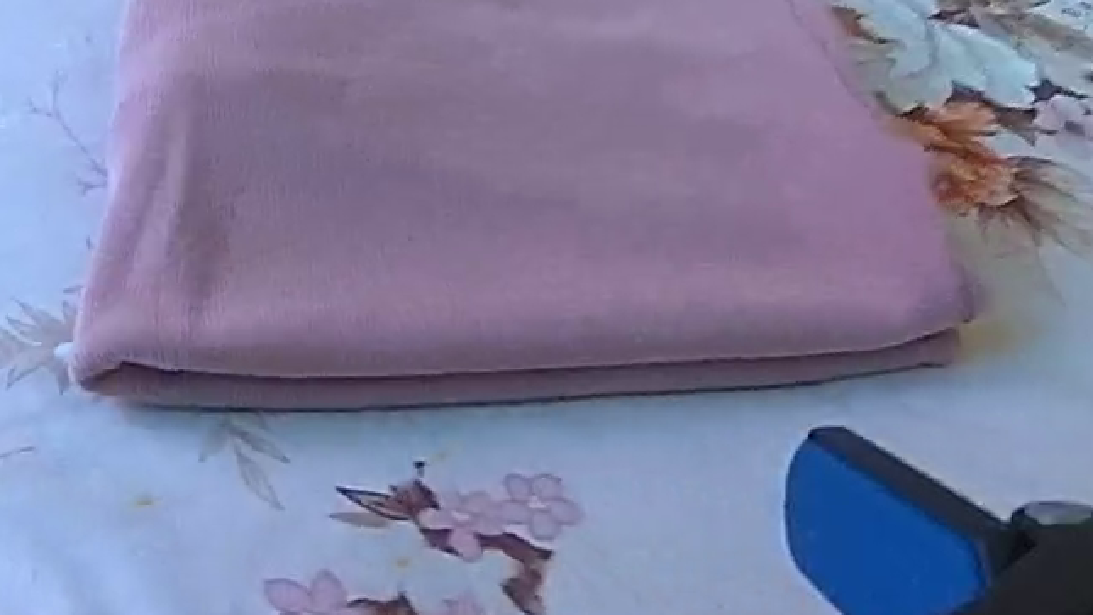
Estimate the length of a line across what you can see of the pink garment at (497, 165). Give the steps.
Real size ≈ 25.3 cm
Endpoints: (117, 104), (947, 238)
Size in the image = √((947 - 117)² + (238 - 104)²) = 841 px
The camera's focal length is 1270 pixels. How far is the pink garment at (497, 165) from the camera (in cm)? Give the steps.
Depth = focal length · real size / size in the image = 1270 · 25.3 / 841 = 38.2 cm
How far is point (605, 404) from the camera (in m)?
0.326
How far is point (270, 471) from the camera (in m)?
0.300
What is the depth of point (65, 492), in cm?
28.8
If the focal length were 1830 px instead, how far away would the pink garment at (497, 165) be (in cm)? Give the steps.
Depth = focal length · real size / size in the image = 1830 · 25.3 / 841 = 55.1 cm
